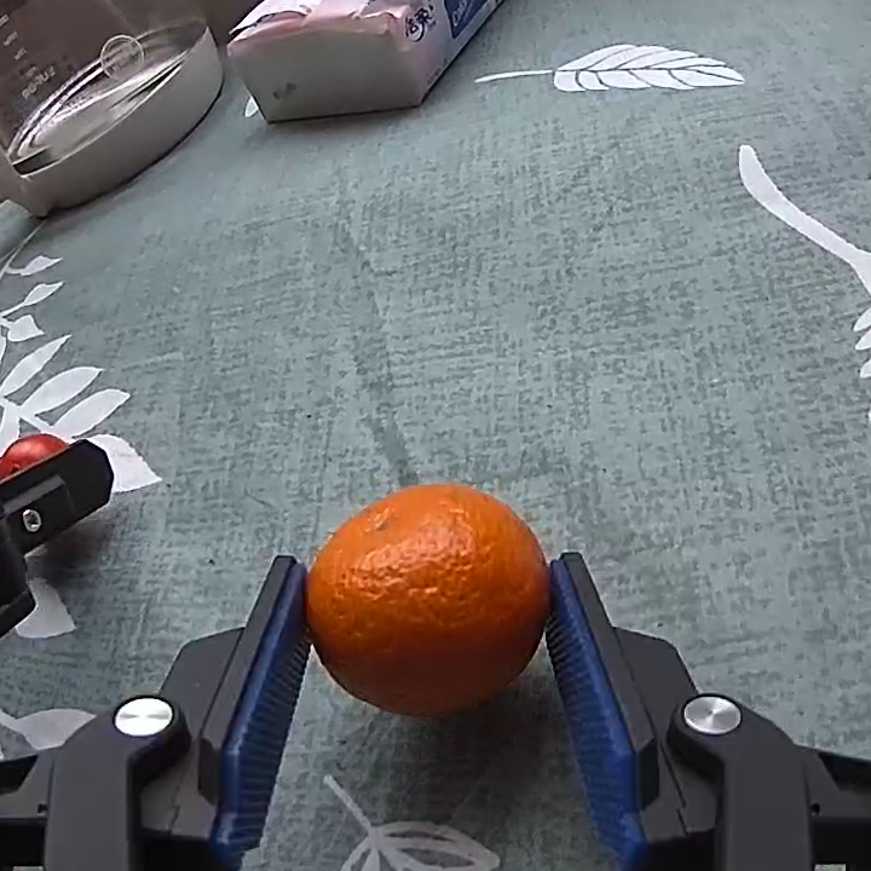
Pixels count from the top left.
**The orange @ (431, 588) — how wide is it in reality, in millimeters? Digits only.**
39

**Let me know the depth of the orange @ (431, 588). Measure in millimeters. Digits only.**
105

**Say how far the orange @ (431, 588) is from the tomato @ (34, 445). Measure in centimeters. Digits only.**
13.6

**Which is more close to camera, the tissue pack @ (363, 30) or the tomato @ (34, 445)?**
tomato

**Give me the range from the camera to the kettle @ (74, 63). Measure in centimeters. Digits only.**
34.8

